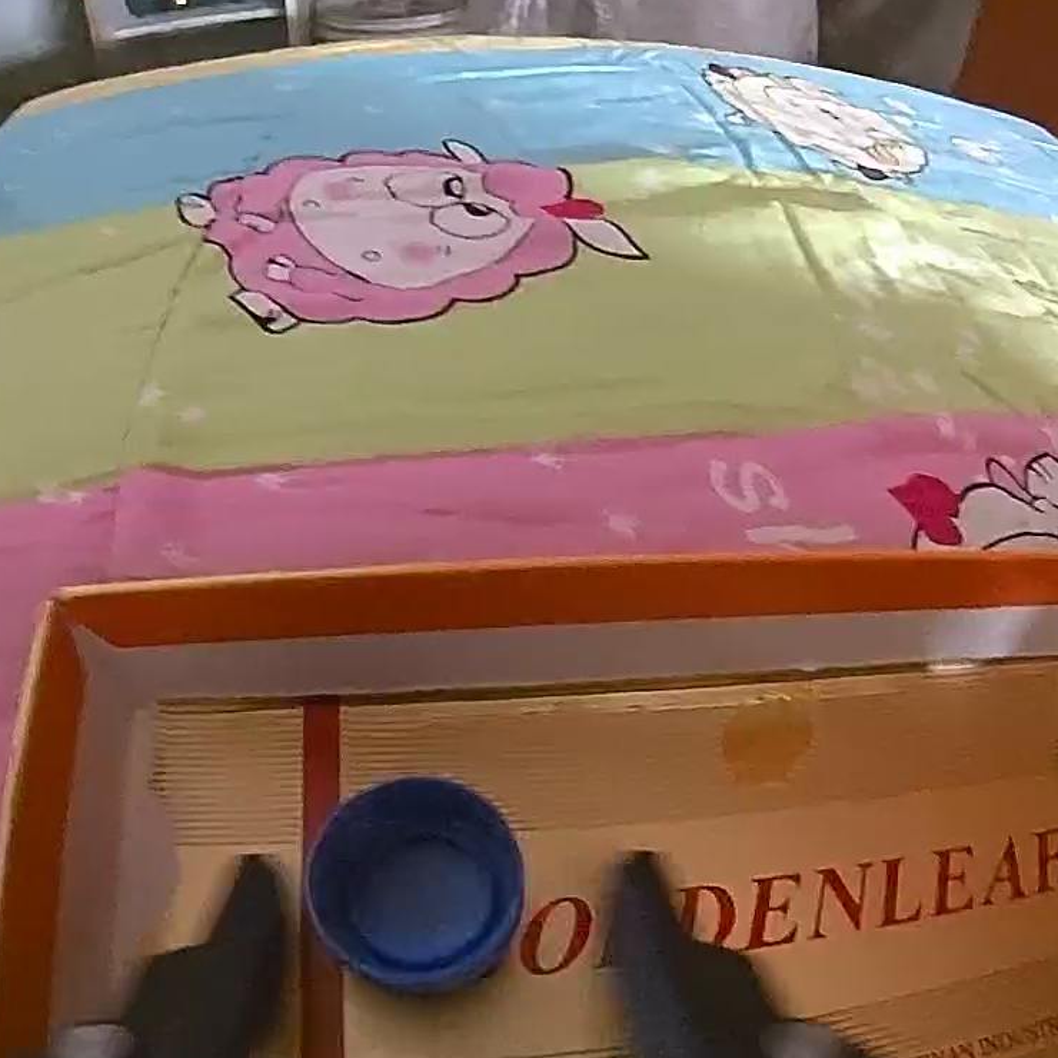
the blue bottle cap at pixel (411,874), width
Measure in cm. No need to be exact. Close to 3cm.
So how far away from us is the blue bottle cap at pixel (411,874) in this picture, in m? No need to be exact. It's about 0.12m away.
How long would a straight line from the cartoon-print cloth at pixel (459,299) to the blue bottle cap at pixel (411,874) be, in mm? Approximately 151mm.
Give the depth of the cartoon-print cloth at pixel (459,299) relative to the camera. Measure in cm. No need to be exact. Around 21cm.
